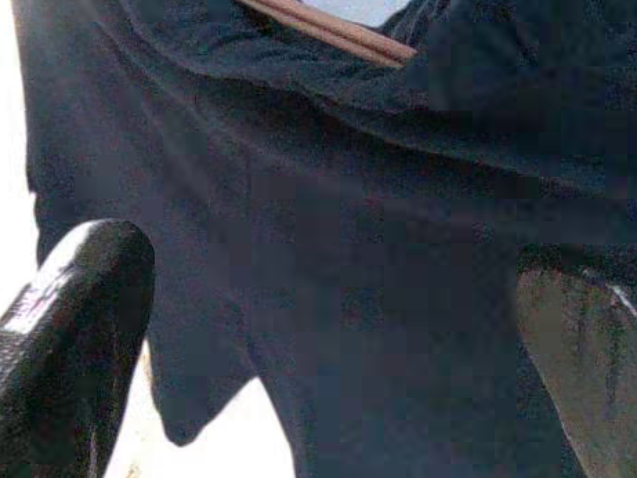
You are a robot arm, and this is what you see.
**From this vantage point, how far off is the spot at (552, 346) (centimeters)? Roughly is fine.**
Around 9cm.

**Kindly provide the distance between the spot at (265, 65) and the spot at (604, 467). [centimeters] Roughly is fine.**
Around 12cm, point to point.

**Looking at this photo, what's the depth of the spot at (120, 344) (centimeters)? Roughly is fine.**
The camera is 8cm from the spot at (120, 344).

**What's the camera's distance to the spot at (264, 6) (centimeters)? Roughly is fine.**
Estimated at 17cm.

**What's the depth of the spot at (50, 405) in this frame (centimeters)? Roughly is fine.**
About 6cm.

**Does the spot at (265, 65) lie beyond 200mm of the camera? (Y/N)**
N

